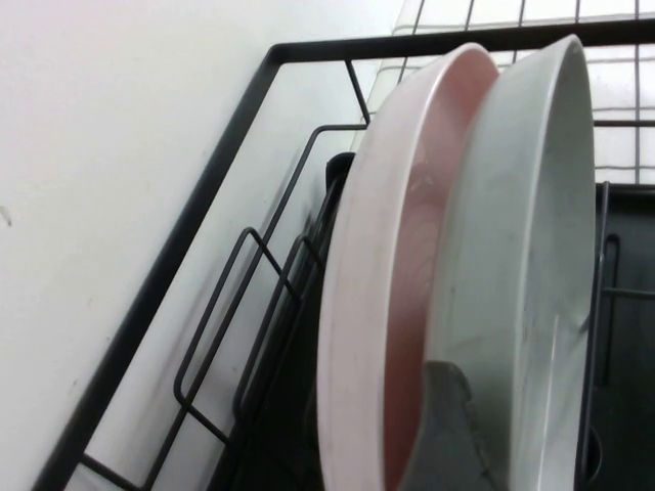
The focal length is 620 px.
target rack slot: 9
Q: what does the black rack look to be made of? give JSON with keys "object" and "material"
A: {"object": "black rack", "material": "coated metal wire"}
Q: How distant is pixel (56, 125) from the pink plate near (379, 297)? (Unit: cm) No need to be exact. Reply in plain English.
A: From the pink plate near (379, 297) to pixel (56, 125) it is 12 centimeters.
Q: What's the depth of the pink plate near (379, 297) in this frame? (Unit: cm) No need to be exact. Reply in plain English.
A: The distance from the camera to the pink plate near (379, 297) is 12 centimeters.
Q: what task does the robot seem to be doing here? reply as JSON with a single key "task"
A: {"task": "placing or removing dishes in a dish rack"}
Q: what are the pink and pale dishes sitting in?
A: a black wire dish rack
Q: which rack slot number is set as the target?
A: The target rack slot is 9.
